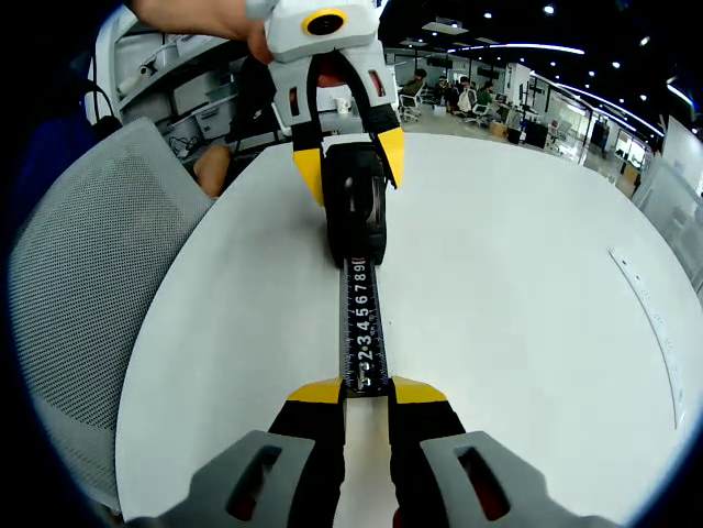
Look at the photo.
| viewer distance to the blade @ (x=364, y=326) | 135 millimetres |
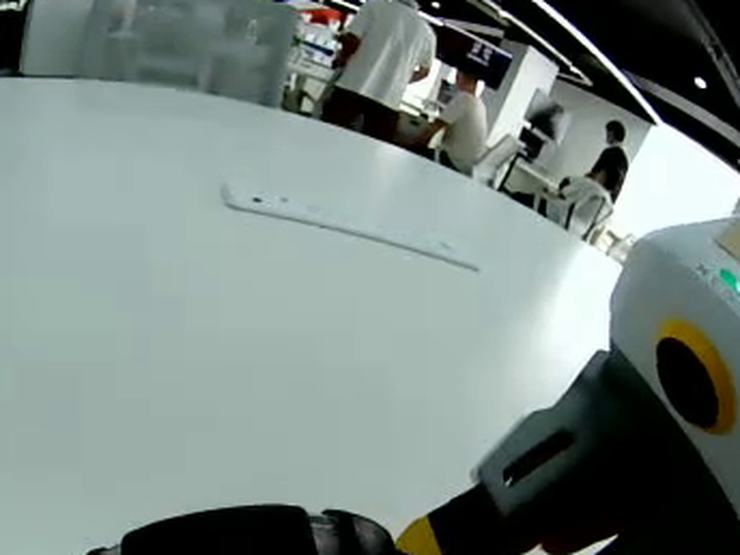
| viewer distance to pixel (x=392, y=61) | 2437 millimetres |
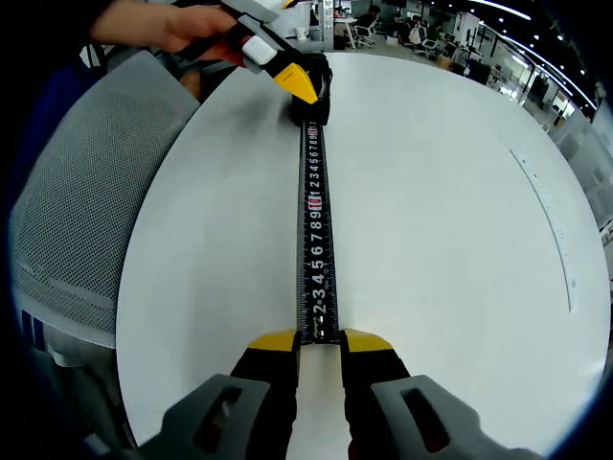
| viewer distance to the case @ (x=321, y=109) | 200 millimetres |
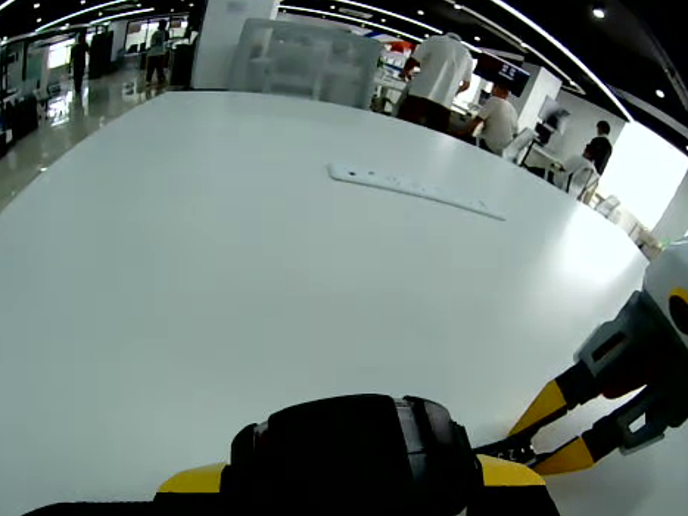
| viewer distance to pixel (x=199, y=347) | 161 millimetres |
